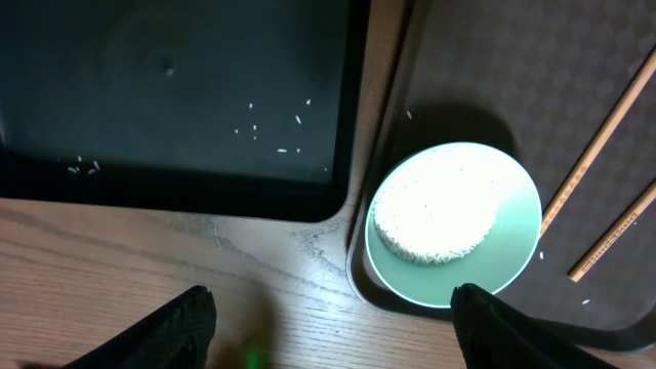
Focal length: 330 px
> Could you tell me how far to the left or right the pale green bowl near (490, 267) is from the fingers, in inches? No need to be exact.
right by 5 in
> How would you describe where the brown tray near (516, 70) is, relative to the fingers, on all three gripper axes, in inches? No need to be exact.
right by 5 in, up by 2 in, forward by 7 in
> Is the black tray near (135, 77) right of the gripper or left of it?
left
> If the hand keeps moving straight where it points, how far until the fingertips are level with the pale green bowl, in inches? No need to be exact.
about 5 in
